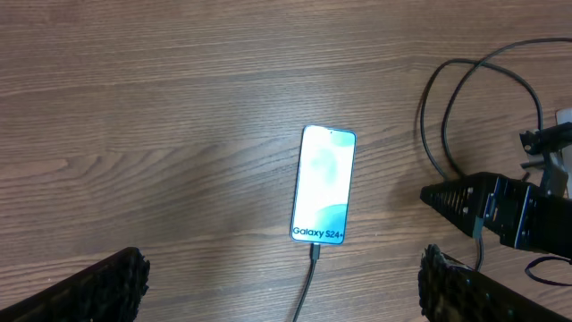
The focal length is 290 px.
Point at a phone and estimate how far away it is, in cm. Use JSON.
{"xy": [328, 143], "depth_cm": 40.2}
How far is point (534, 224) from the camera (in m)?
0.279
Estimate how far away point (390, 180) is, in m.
0.424
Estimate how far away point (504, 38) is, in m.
0.459
